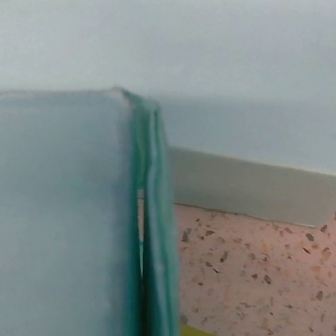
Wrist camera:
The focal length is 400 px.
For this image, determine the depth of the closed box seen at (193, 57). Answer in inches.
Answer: 5.5 in
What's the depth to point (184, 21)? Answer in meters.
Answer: 0.147 m
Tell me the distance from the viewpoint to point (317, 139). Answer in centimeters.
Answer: 12.8 cm
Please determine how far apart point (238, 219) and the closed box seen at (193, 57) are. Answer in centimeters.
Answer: 6.4 cm
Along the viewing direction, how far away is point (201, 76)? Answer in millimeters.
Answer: 137 mm
